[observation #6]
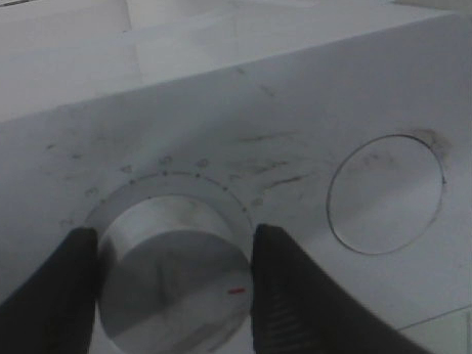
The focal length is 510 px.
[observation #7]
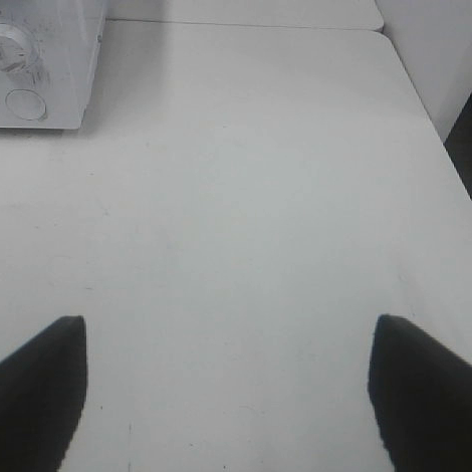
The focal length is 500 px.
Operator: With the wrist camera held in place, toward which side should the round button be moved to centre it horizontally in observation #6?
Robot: Left.
